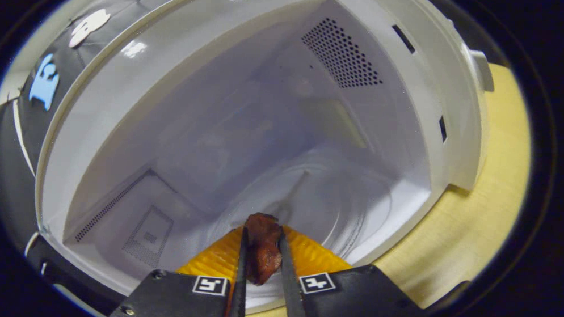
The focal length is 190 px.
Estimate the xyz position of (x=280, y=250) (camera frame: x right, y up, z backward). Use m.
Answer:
(0.001, -0.065, -0.100)

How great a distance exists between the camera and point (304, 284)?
5.9 cm

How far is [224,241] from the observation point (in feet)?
0.342

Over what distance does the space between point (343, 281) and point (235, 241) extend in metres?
0.077

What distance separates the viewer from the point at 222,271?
70mm

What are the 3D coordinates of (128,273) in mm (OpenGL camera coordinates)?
(-117, -108, -76)

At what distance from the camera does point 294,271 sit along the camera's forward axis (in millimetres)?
75

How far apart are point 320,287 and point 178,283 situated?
2.29 inches

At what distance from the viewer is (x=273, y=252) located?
0.098 meters

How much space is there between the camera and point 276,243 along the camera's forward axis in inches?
4.19

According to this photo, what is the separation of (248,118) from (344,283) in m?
0.255

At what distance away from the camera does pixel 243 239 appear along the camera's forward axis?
111mm

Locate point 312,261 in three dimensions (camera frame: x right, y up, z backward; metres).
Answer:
(0.019, -0.063, -0.083)

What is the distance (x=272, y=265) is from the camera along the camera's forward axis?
0.092 meters

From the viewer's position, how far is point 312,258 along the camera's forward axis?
0.087m

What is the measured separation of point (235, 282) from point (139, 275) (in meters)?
0.109
